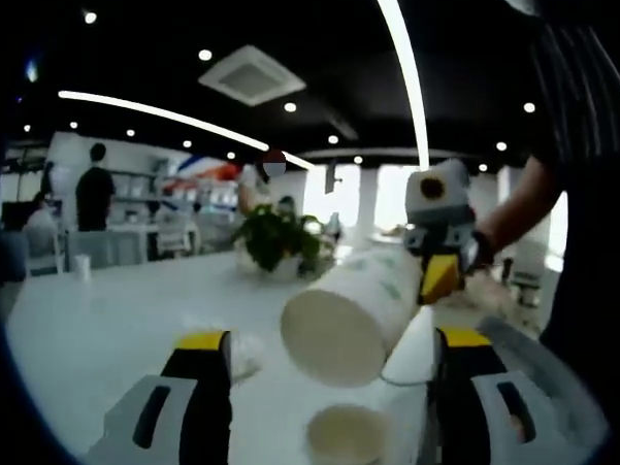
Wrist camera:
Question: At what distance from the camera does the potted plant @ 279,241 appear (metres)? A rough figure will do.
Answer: 0.78 metres

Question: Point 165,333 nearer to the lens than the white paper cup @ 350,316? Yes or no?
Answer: No

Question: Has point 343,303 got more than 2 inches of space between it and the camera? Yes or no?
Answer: Yes

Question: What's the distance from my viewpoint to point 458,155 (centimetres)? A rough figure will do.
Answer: 367 centimetres

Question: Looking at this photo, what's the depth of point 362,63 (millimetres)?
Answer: 2025 millimetres

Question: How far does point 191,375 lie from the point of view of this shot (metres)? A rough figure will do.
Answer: 0.06 metres

